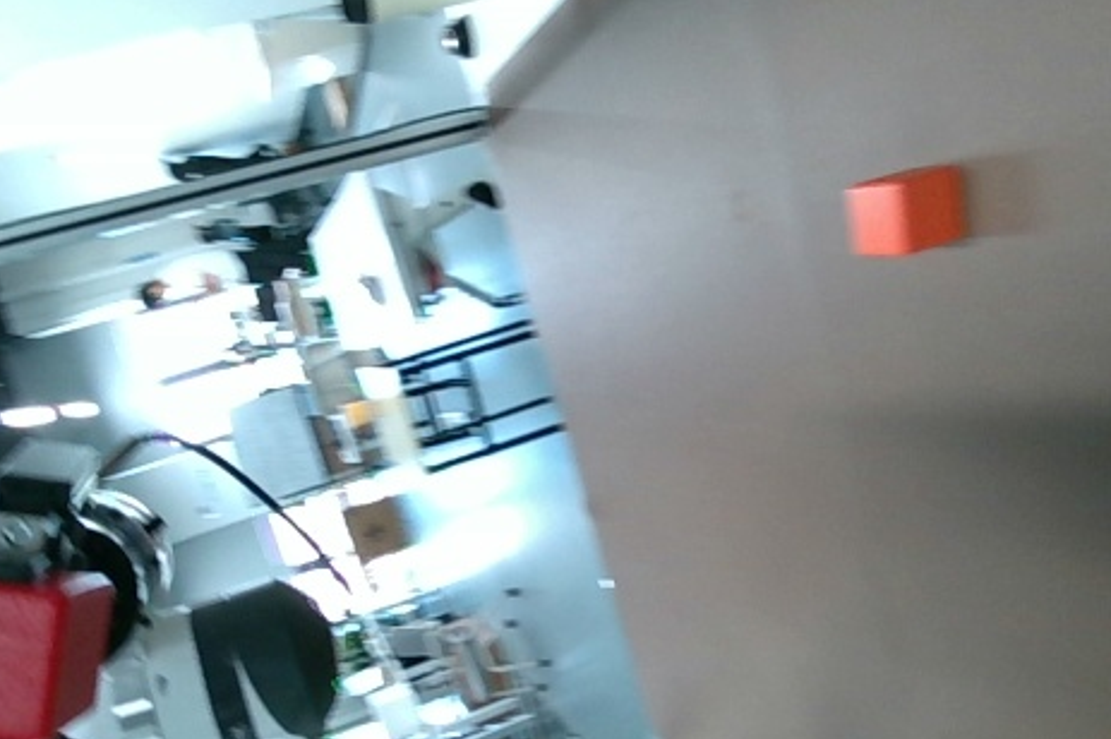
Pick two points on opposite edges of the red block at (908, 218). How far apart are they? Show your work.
Physical span ~ 5.1 cm
Endpoints: (901, 173), (914, 249)
Span in pixels = sqrt((914 - 901)**2 + (249 - 173)**2) = 77 px
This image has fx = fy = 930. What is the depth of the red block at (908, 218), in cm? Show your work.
Depth = focal length * physical span / span in pixels = 930 * 5.1 / 77 = 61.6 cm
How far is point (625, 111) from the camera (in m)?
1.02
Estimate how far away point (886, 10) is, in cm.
62.7
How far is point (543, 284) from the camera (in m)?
1.46
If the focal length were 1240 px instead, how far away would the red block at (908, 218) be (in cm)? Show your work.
Depth = focal length * physical span / span in pixels = 1240 * 5.1 / 77 = 82.1 cm
